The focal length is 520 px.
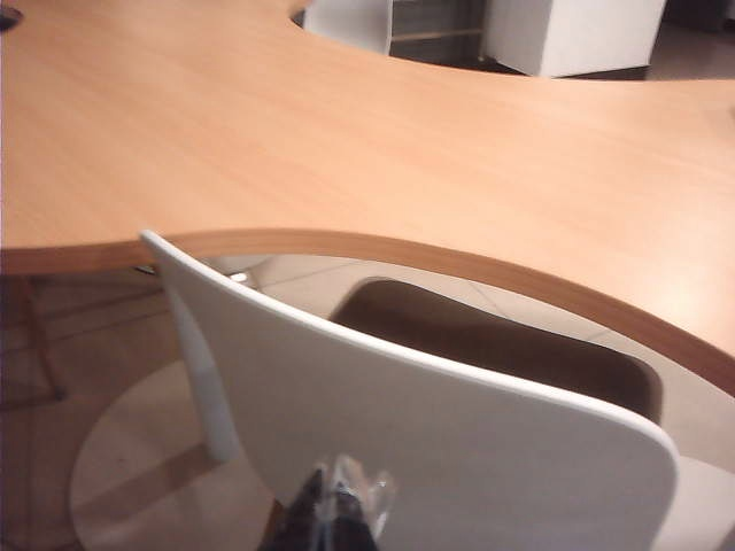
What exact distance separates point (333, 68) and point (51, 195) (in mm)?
467

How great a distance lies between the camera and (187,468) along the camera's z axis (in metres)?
1.083

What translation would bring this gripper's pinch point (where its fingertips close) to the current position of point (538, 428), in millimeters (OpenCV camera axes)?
(73, 23, 113)

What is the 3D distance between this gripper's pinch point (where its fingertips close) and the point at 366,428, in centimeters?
16.7

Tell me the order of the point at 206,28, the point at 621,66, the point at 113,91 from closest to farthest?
the point at 113,91 → the point at 206,28 → the point at 621,66

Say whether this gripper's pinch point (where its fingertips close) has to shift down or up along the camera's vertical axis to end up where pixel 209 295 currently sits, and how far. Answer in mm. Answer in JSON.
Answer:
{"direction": "up", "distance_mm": 29}

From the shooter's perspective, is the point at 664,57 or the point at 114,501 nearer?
the point at 114,501

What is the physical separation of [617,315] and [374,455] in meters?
0.188

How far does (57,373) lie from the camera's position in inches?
51.17

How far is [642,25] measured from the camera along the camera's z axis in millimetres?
3227

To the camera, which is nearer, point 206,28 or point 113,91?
point 113,91

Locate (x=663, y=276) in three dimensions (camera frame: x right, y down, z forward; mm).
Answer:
(197, -1, 362)

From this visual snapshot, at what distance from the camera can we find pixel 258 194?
44.5cm

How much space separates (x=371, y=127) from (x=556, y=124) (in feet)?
0.703

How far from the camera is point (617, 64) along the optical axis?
3314 mm

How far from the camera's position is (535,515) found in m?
0.256

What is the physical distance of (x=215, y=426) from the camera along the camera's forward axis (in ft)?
3.440

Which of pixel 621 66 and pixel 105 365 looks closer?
pixel 105 365

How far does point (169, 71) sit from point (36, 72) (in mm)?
178

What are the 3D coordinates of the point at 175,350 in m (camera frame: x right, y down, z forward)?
(-0.530, 0.194, 1.371)

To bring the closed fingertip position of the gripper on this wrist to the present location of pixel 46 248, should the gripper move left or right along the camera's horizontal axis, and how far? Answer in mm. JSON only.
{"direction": "left", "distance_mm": 226}

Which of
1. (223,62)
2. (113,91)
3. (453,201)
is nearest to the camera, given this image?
(453,201)

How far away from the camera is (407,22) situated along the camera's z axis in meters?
3.121

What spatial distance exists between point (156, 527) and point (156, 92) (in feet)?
2.571

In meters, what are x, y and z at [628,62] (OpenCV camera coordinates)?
(1.603, -1.368, 3.340)

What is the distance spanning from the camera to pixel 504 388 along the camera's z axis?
0.649 ft

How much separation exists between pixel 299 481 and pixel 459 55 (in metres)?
3.464
